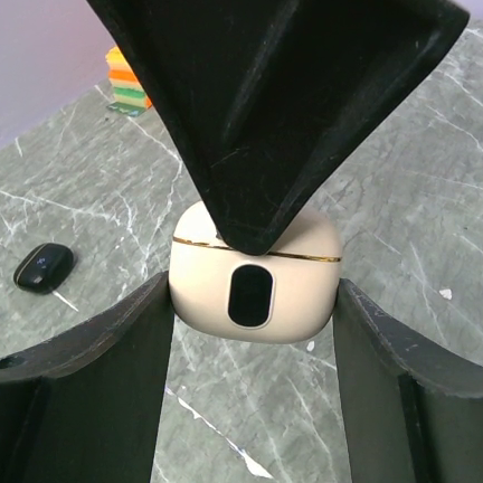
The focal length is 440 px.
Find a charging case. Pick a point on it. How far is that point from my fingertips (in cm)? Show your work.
Where the fingertips would meet: pixel (257, 287), depth ≈ 14.9 cm
Charging case: pixel (274, 296), depth ≈ 12.8 cm
Forward = object depth - fingertip depth = 12.8 - 14.9 = -2.1 cm
Right of the fingertips ≈ 0.6 cm
Down from the fingertips ≈ 0.0 cm
Straight-line distance = √(forward² + right² + down²) = √((-2.1)² + 0.6² + 0.0²) = 2.2 cm
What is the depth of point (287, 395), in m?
0.295
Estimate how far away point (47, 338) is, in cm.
37.4
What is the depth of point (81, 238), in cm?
45.3
